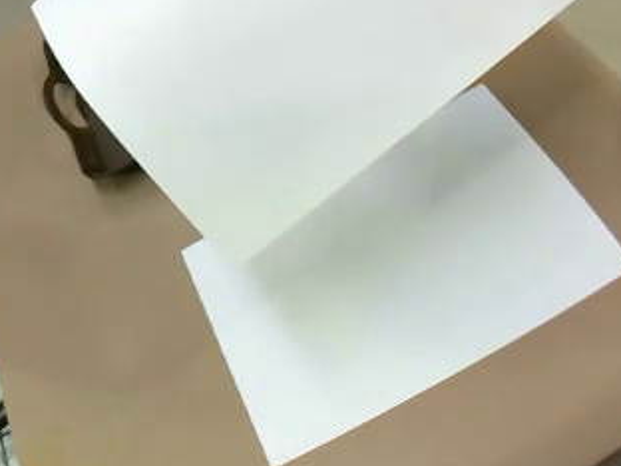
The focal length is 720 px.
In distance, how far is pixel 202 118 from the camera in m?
0.348

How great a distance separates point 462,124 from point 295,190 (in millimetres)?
269

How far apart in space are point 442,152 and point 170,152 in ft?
0.949

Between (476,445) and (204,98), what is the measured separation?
281 millimetres

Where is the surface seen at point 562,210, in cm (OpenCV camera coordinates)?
(19.1, -1.9, 52.3)

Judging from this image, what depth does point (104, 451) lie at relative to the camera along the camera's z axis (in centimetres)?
52.2

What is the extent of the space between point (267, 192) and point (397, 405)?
0.199 metres

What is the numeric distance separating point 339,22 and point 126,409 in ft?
1.138

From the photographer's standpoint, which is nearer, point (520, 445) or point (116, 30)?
point (116, 30)

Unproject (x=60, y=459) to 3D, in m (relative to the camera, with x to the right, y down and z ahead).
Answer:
(-0.196, 0.180, 0.528)

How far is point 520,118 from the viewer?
0.576 m

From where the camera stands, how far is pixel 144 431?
523mm

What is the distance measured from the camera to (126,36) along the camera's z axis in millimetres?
342

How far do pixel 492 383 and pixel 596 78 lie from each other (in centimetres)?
28.2

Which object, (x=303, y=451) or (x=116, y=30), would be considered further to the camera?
(x=303, y=451)

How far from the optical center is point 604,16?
175.6 cm

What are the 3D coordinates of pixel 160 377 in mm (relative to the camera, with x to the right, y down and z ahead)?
(-116, 112, 543)

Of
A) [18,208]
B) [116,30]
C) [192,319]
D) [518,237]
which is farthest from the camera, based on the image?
[18,208]

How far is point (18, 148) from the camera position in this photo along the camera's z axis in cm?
74.0

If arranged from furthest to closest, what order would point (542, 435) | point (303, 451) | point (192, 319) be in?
point (192, 319), point (303, 451), point (542, 435)

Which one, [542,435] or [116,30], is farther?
[542,435]

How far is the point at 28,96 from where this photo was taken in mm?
785

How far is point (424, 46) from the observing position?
0.353 metres
